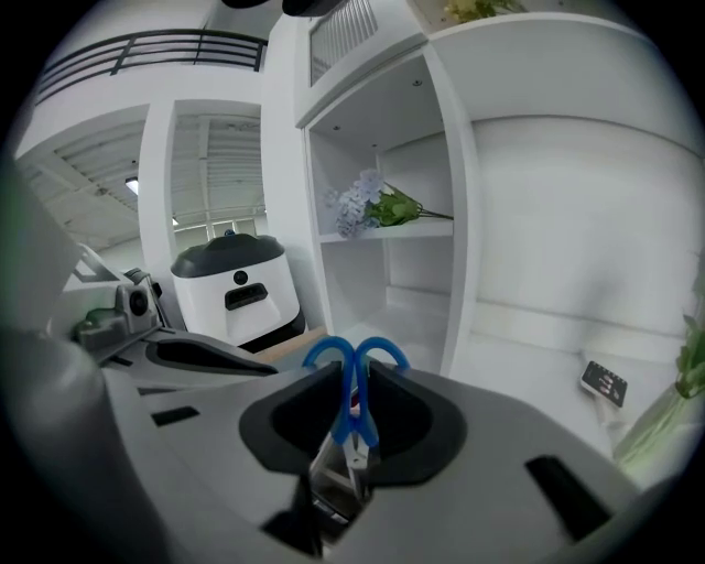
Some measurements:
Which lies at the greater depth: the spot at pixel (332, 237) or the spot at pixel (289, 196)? spot at pixel (289, 196)
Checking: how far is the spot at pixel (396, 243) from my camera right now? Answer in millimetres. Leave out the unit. 494
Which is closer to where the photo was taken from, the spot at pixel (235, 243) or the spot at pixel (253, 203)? spot at pixel (235, 243)
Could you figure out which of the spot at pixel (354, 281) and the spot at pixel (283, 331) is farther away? spot at pixel (283, 331)
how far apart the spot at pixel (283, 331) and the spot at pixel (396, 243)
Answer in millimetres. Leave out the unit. 603
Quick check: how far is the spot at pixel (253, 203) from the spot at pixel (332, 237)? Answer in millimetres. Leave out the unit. 4643
